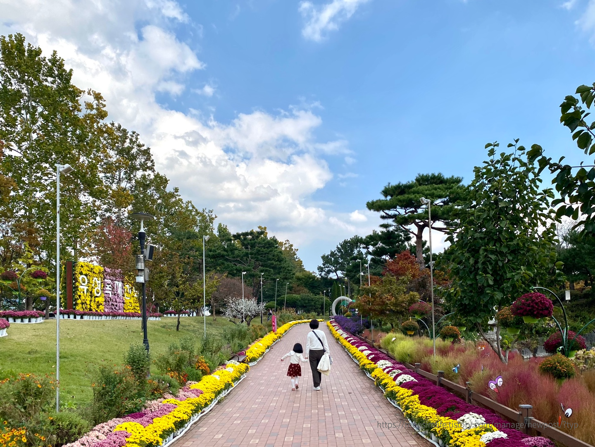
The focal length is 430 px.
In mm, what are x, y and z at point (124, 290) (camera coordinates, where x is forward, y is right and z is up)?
(31016, -12382, -4823)

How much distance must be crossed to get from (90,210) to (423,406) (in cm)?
2591

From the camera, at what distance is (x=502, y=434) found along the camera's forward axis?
5.41 meters

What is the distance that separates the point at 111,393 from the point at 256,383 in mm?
5785

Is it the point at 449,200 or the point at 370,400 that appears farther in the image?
the point at 449,200

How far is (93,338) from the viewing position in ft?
62.9

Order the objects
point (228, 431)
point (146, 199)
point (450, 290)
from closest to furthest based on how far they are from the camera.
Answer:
point (228, 431) → point (450, 290) → point (146, 199)

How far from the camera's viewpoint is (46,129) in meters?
22.9

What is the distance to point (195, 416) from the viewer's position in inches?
337

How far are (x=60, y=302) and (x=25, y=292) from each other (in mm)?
2085

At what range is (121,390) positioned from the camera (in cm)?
759

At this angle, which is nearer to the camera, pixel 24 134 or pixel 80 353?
pixel 80 353

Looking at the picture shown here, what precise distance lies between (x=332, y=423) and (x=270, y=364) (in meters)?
9.45

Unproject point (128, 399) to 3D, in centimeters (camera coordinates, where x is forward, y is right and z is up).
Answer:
(777, -304, -315)

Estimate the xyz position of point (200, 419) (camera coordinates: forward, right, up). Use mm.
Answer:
(8727, -1960, -3946)

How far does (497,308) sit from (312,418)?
14.1 ft

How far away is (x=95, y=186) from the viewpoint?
2555cm

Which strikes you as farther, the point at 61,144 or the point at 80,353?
the point at 61,144

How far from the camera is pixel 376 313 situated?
21.5m

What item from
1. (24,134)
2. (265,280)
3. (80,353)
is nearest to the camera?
(80,353)

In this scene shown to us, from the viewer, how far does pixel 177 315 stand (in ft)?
154

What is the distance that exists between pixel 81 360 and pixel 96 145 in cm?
1491

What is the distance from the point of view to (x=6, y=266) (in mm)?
22281
